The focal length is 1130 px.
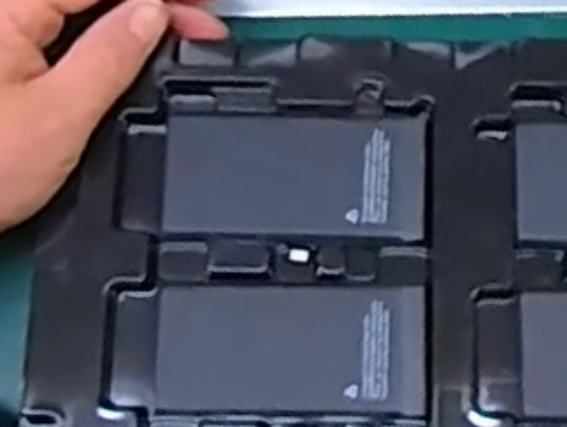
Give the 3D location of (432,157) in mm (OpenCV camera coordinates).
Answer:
(50, -19, 380)

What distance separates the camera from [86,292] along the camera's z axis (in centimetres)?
37.6

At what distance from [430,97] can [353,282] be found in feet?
0.225

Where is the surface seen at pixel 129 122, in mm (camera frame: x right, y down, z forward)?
(-52, -31, 393)

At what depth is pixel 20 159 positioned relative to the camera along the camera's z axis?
1.191 feet

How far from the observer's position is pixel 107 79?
0.379 m

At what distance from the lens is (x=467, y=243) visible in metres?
0.373

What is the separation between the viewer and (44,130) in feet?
1.196

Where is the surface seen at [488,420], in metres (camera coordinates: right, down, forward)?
(0.066, 0.067, 0.357)

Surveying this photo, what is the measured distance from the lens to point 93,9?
0.387 metres

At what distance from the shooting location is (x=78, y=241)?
385mm

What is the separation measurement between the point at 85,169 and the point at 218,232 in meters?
0.049

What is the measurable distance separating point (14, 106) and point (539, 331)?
18.1 centimetres

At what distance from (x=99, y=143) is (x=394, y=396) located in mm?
130

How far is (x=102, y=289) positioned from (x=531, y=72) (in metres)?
0.162

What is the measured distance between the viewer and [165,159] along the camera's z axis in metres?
0.391

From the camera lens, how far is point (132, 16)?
0.387m

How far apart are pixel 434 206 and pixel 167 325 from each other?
9.7cm
